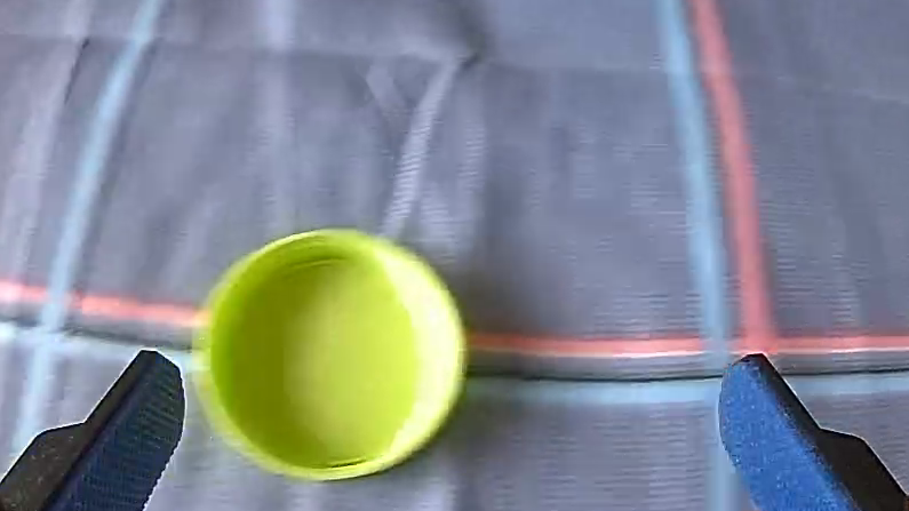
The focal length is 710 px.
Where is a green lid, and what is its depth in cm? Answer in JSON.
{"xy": [336, 354], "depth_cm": 15.3}
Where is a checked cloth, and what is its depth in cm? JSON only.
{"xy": [467, 1], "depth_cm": 20.9}
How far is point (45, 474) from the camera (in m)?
0.070
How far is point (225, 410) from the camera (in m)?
0.140
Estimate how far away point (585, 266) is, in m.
0.167
